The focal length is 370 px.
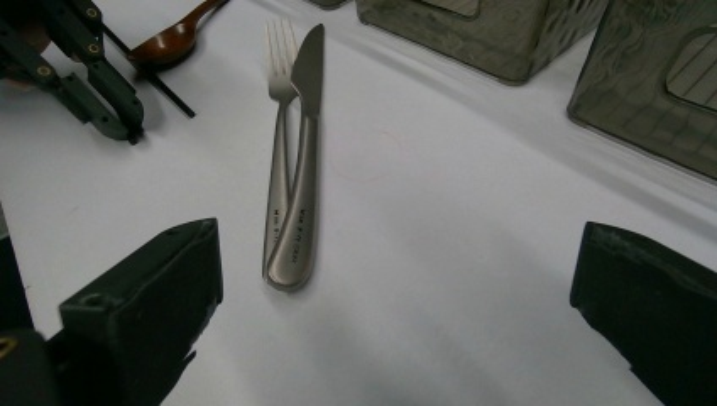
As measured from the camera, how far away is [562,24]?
20.9cm

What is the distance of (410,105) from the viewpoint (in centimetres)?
21.9

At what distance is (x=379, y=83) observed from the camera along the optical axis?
0.235 meters

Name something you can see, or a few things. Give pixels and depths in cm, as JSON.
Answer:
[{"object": "steel knife", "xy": [306, 170], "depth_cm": 19.2}, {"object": "brown wooden spoon", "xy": [173, 38], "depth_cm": 28.1}]

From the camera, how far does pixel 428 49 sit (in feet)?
0.827

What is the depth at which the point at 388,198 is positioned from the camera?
0.179m

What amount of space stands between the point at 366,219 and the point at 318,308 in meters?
0.047

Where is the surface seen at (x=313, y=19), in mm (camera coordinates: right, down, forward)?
(-35, -151, 298)

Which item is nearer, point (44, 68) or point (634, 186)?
point (634, 186)

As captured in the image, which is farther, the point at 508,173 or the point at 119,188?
the point at 119,188

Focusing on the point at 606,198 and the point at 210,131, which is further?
the point at 210,131

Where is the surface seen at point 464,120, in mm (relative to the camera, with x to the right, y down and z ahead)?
(60, -47, 205)

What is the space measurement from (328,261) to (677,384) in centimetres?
11.9

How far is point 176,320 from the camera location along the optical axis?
69 millimetres

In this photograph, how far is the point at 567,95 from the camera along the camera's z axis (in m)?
0.208

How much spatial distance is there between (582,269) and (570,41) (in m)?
0.203

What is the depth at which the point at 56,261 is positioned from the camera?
181 mm

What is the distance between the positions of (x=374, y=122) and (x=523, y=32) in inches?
3.70
